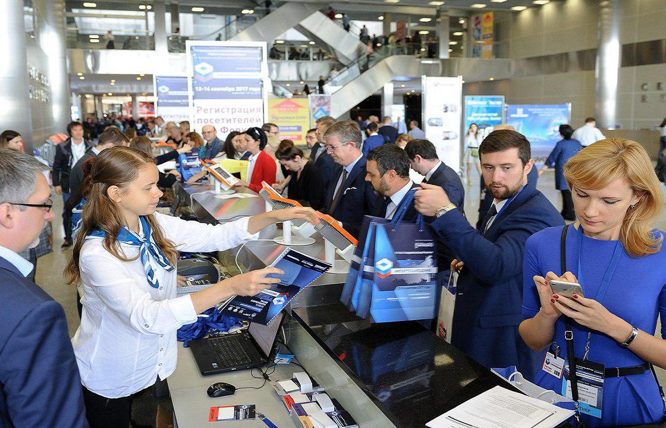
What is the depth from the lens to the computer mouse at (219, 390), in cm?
229.7
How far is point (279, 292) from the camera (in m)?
1.886
